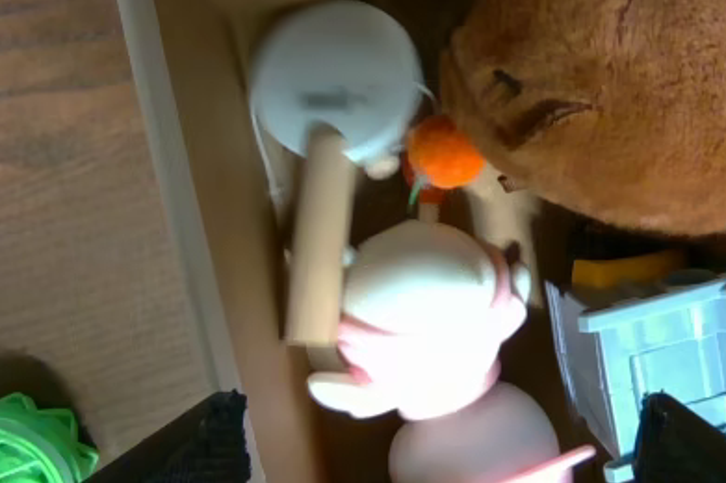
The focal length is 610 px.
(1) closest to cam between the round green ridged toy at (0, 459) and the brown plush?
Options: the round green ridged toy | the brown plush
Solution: the brown plush
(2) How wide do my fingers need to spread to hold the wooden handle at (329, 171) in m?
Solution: 0.015 meters
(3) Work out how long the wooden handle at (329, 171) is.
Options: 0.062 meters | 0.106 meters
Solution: 0.062 meters
